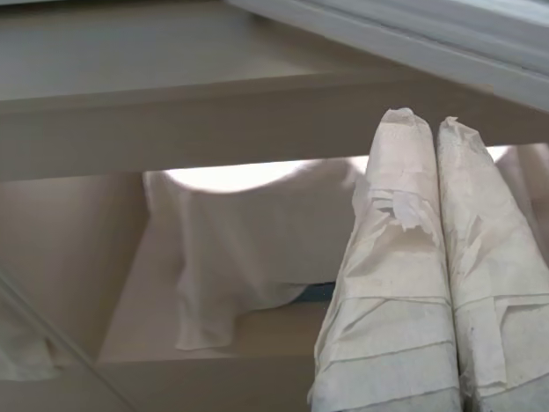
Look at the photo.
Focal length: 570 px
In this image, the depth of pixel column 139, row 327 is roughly 941 mm.
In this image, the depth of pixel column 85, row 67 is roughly 521 mm.
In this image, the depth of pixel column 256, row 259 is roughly 808 mm.
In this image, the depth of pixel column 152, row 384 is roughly 954 mm.
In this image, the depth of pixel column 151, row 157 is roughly 546 mm.
